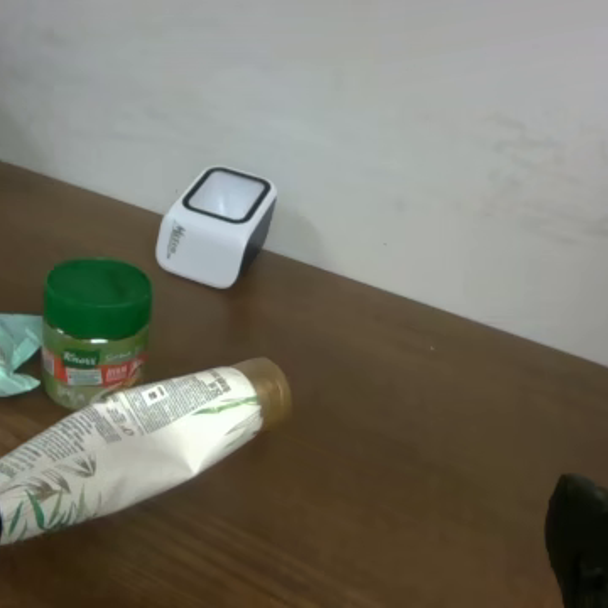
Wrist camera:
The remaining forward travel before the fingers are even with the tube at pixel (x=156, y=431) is 174 mm.
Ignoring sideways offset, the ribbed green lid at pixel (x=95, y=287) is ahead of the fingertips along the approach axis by 237 mm.
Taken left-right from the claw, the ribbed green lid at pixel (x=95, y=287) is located 106 mm to the left.
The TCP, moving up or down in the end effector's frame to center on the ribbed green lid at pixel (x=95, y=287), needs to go 61 mm down.
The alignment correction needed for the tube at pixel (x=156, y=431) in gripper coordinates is 62 mm to the left and 120 mm down.
